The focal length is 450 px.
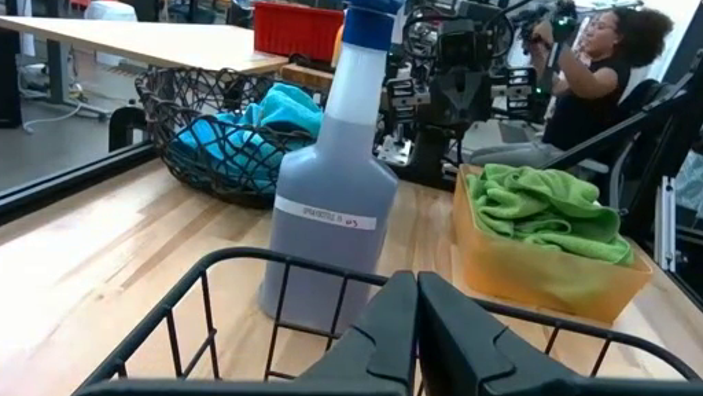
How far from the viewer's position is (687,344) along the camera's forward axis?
0.43 metres

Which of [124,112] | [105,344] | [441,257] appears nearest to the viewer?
[105,344]

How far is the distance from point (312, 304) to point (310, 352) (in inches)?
1.41

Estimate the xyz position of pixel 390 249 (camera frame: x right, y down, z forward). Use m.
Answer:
(0.046, 0.059, 0.509)

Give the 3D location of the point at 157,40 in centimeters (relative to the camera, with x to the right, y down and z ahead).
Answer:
(-75.1, -60.9, 179.5)

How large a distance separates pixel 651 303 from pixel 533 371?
57.2 cm

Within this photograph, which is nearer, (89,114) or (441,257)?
(441,257)

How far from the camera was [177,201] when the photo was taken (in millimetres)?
516

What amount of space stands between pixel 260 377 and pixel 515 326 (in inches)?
9.62

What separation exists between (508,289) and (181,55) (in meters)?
1.46

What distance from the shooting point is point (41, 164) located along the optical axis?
264.9cm

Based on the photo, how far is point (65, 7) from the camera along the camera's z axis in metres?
3.51

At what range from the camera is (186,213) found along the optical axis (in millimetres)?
495

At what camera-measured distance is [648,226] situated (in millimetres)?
694

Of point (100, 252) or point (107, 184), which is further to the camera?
point (107, 184)

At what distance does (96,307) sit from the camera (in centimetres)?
33.5

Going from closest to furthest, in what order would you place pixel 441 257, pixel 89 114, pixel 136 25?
pixel 441 257 → pixel 136 25 → pixel 89 114

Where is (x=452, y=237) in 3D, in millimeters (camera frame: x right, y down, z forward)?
(133, 52, 578)

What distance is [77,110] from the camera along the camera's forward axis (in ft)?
11.64

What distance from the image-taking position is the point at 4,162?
2.57 meters

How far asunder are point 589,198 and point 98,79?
473.9 centimetres

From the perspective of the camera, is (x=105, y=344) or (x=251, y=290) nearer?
(x=105, y=344)

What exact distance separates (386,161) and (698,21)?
4.41 meters
